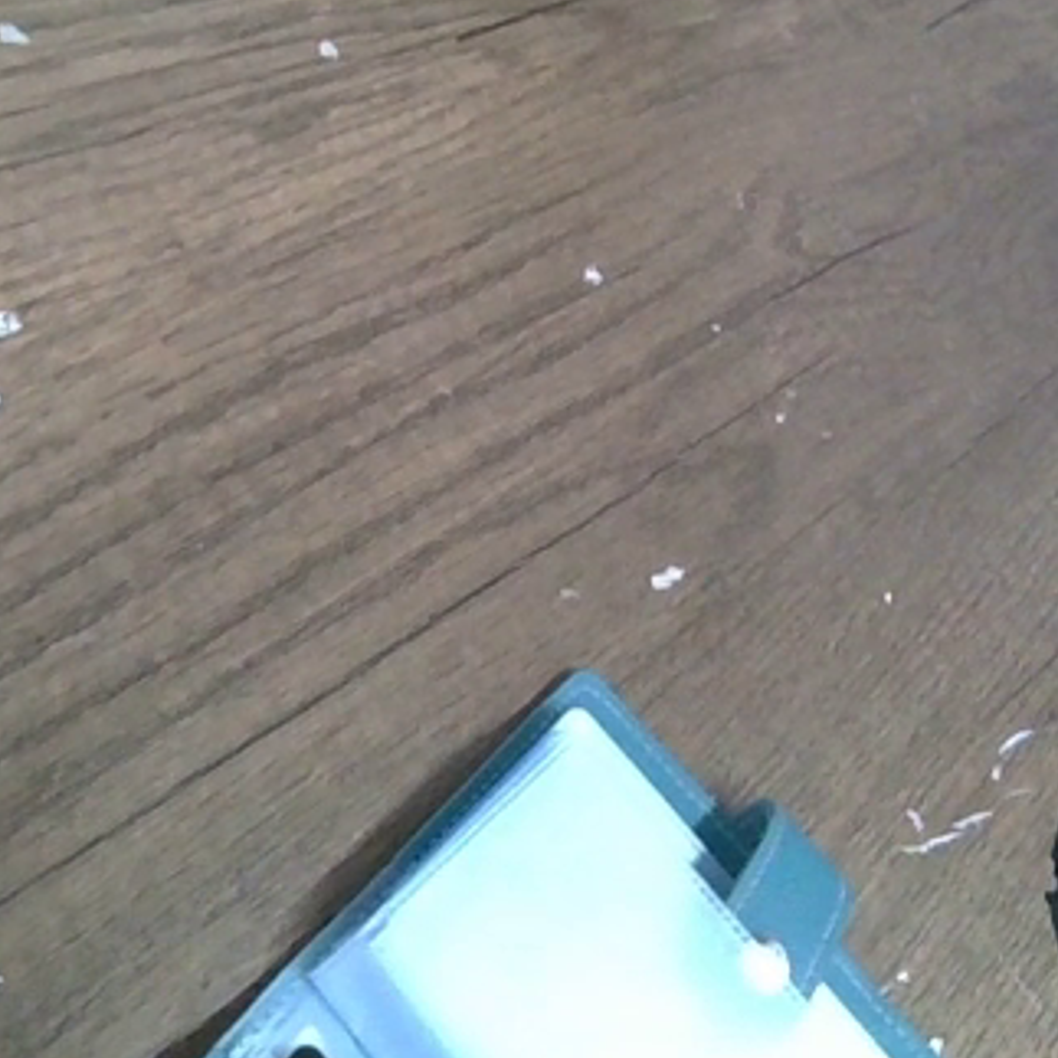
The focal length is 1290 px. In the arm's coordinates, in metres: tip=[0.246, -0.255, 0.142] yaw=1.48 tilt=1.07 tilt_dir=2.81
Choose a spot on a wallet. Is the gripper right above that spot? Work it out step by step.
Wallet: at (597, 958)
Going straight down, the gripper lands at: (123, 1040)
Gap right in the image: about 0.074 m
Gap up in the image: about 0.014 m
Image right, in the arm's axes = (cos(yaw), sin(yaw)) = (cos(1.48), sin(1.48)) = (0.091, 0.996)
Image up, in the arm's axes = (-sin(yaw), cos(yaw)) = (-0.996, 0.091)
Move = gap right * image right + gap up * image up = 0.074 * (0.091, 0.996) + 0.014 * (-0.996, 0.091) = (-0.007, 0.075) m
Target = tip + move = (0.246, -0.255) + (-0.007, 0.075) = (0.239, -0.180) m
Length of the move = sqrt((-0.007)^2 + 0.075^2) = 0.075 m
Lined up (within 0.02 m)? 0.075 >= 0.02, so no
